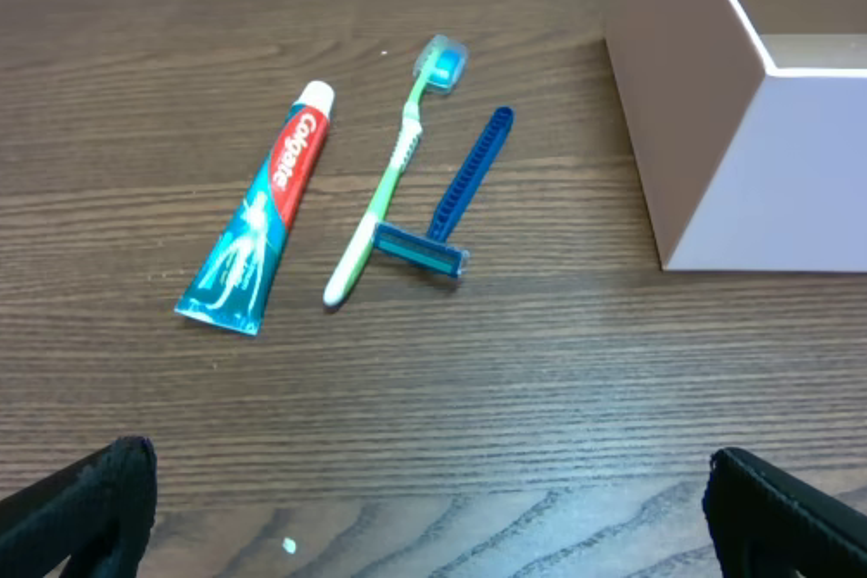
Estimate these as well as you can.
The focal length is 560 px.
Only counting the approach direction, the blue razor at pixel column 417, row 249 is forward of the fingertip plane by 150 millimetres.
Centering the tool tip on the toothpaste tube at pixel column 223, row 299 calls for a sideways translation of 88 millimetres to the left.
Relative to the gripper's fingertips, the toothbrush at pixel column 439, row 68 is positioned 2 millimetres to the right, 34 millimetres up and 274 millimetres forward.
Along where the gripper points, the separation between its tips and the toothpaste tube at pixel column 223, row 299 is 133 millimetres.
The left/right gap between the gripper fingers and the blue razor at pixel column 417, row 249 measures 8 millimetres to the left.
